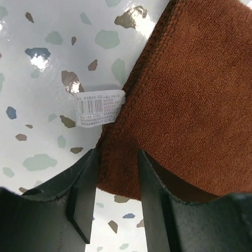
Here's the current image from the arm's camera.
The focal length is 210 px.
1. Next, the distance between the rust-brown towel at (209,105) and the surface at (35,34). Give it in inches. Answer in a sentence.
Between the rust-brown towel at (209,105) and the surface at (35,34), the distance is 4.9 inches.
2. Estimate the true distance between the surface at (203,23) and the surface at (97,50). Give it in inches. Answer in a sentence.
The distance of the surface at (203,23) from the surface at (97,50) is about 2.6 inches.
3. i need the depth for the rust-brown towel at (209,105)
Give it in inches. Answer in a sentence.
Measured from the camera, the rust-brown towel at (209,105) is 5.7 inches away.
